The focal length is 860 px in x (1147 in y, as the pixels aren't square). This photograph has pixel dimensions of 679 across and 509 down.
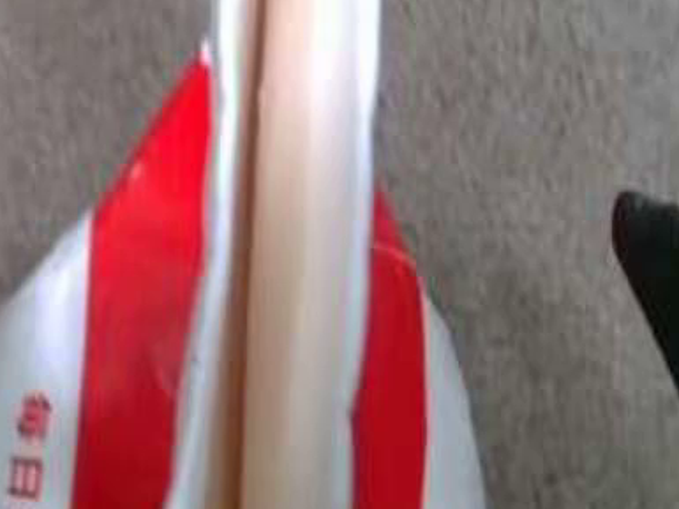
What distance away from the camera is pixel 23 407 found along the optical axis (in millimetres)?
153

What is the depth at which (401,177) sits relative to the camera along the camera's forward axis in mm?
214

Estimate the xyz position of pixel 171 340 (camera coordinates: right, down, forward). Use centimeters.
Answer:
(-3.1, 1.2, 15.5)

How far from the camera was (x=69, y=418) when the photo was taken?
0.15 meters

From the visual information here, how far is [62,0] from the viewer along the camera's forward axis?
7.78 inches

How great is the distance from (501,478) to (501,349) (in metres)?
0.02

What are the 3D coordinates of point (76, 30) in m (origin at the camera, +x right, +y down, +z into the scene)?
(-0.062, -0.040, 0.197)

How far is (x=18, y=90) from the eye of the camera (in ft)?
0.62

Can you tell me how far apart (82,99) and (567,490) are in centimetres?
12.7

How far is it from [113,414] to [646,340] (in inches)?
5.20

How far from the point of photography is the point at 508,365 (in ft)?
0.69

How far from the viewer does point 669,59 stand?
0.25 m

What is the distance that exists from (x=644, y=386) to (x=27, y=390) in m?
0.14

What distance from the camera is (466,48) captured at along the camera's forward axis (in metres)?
0.23

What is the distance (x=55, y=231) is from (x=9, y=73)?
0.03 metres

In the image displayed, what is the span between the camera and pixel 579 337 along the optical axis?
21.8 centimetres

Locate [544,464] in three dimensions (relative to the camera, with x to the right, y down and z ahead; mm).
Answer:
(44, 34, 206)
